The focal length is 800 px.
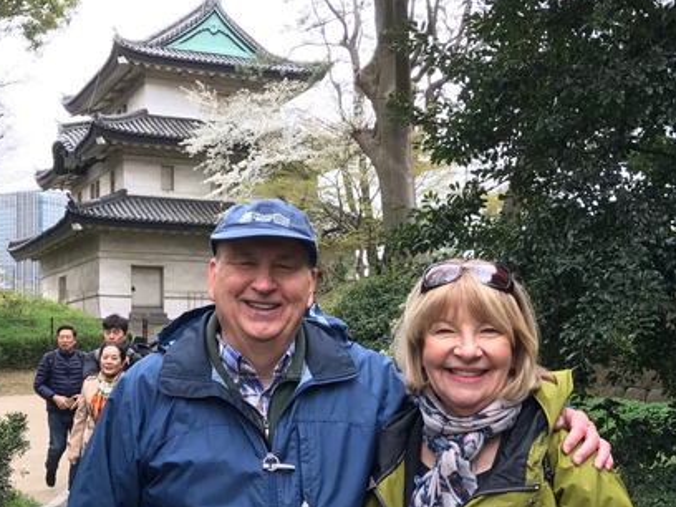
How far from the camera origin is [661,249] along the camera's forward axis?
3964 millimetres

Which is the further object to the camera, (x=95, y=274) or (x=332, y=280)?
(x=95, y=274)

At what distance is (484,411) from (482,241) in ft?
11.2

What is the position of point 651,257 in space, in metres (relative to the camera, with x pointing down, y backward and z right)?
(0.03, -4.03, 1.53)

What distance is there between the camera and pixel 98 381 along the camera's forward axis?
6985mm

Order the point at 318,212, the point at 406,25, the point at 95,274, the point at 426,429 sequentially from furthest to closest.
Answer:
the point at 95,274, the point at 318,212, the point at 406,25, the point at 426,429

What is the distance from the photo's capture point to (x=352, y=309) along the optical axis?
35.1 feet

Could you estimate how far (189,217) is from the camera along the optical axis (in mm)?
29805

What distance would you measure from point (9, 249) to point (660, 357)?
3639 centimetres

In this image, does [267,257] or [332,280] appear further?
[332,280]

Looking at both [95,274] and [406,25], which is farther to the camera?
[95,274]

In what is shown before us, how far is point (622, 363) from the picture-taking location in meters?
4.85

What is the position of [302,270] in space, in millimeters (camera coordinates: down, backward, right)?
(46, -2071, -93)

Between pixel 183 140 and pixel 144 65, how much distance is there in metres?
3.22

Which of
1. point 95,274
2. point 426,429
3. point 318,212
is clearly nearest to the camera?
point 426,429

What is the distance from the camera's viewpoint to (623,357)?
4.85 m

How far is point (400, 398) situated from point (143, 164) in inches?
1165

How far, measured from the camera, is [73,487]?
1.99 metres

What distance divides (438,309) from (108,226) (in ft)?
91.1

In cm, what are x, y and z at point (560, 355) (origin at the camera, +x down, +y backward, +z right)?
(54, -426, 117)

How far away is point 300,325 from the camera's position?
2093 millimetres

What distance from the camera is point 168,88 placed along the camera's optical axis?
3077 centimetres

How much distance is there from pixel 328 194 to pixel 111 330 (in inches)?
539
